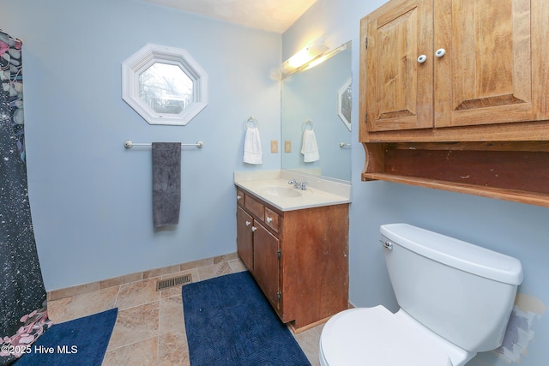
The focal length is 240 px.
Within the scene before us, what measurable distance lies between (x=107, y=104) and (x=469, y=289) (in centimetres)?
241

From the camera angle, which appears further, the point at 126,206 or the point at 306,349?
the point at 126,206

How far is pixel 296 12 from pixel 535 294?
229 centimetres

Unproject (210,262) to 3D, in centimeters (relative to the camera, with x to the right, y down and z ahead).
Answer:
(-61, 76, 229)

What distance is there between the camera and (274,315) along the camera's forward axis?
1625 millimetres

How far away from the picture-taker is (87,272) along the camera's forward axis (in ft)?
6.23

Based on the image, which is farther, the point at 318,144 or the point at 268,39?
the point at 268,39

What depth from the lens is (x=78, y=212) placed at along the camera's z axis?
6.02 feet

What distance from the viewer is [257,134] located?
2.31 metres

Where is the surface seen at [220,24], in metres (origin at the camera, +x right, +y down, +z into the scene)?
(-0.48, -1.42, 2.14)

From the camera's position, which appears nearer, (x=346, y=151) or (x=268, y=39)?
(x=346, y=151)

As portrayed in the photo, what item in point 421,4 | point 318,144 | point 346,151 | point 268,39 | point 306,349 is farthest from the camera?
point 268,39

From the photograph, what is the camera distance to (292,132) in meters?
2.30

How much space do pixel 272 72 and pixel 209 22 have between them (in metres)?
0.69

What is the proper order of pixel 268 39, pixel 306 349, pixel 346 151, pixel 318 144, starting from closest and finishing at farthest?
pixel 306 349 → pixel 346 151 → pixel 318 144 → pixel 268 39

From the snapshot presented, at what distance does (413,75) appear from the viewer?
38.6 inches

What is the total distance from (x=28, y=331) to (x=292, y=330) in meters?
1.56

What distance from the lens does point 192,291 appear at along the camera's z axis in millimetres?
1891

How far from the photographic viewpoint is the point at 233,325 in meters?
1.54

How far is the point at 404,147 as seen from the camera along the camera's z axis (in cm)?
124

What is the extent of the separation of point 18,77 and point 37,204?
2.82ft

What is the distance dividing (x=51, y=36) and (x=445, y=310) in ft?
9.11

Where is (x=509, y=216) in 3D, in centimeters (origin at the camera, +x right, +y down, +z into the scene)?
(87, 12, 89)
